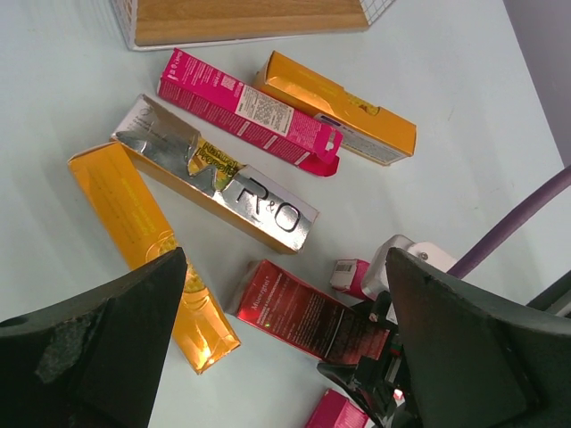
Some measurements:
### How far do I shift left or right to line up with the silver carton at pixel 215,183?
[A] 6.0 centimeters left [B] 6.0 centimeters right
[A]

### How far do I shift left or right to line up with the orange carton at pixel 152,241?
[A] 10.0 centimeters right [B] 10.0 centimeters left
[B]

### Approach-axis distance from fingertips to the silver carton at pixel 215,183, please.
[A] 13.0 centimeters [B] 8.9 centimeters
[A]

### If the gripper moves 10 centimeters in the direction it points, is it still short of the orange carton at pixel 152,241, or not?
[A] Yes [B] No
[B]

